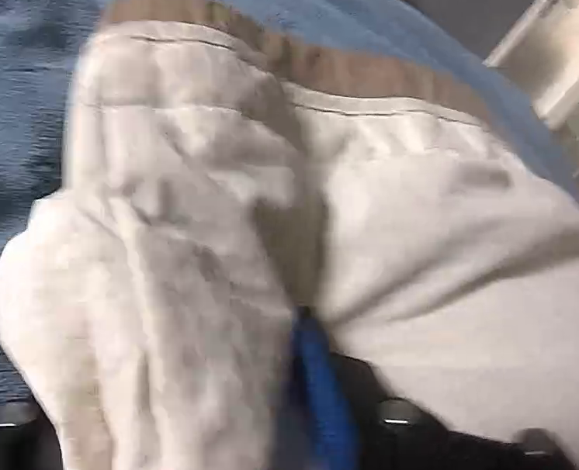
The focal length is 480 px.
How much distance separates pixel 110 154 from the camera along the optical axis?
0.368ft

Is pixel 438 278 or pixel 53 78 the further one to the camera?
pixel 53 78

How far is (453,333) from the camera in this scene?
0.433ft

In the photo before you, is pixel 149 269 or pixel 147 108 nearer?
pixel 149 269

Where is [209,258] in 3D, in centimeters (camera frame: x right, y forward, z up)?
(-1.8, 10.6, -0.5)

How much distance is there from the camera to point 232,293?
0.104 metres

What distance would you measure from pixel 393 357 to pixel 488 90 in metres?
0.714

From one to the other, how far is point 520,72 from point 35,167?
7.314 ft

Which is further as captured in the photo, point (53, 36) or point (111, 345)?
point (53, 36)

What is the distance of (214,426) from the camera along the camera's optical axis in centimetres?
8.3

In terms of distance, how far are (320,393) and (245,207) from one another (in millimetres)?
51

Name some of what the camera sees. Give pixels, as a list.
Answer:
- large off-white fleece garment (438,226)
- tan ribbed band (306,48)

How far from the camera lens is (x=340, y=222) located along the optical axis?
0.479 feet

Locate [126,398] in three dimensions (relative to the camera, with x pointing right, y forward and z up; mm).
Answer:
(-29, 82, -31)

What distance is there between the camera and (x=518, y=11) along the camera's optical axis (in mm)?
1742

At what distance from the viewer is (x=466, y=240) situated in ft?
0.459

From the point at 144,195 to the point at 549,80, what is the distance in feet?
8.019

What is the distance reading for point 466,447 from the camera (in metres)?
0.079
